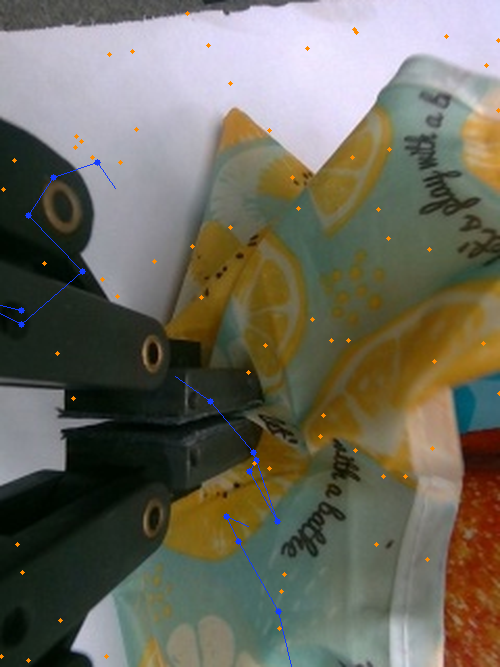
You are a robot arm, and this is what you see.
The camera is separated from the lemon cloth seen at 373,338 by 0.10 m.
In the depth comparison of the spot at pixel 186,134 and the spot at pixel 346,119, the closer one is the spot at pixel 186,134.
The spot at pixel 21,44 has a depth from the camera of 0.12 m.
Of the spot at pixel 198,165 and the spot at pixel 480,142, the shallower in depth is the spot at pixel 480,142.
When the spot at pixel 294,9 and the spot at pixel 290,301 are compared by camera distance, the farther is the spot at pixel 294,9.
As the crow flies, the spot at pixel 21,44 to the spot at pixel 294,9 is 0.10 m.
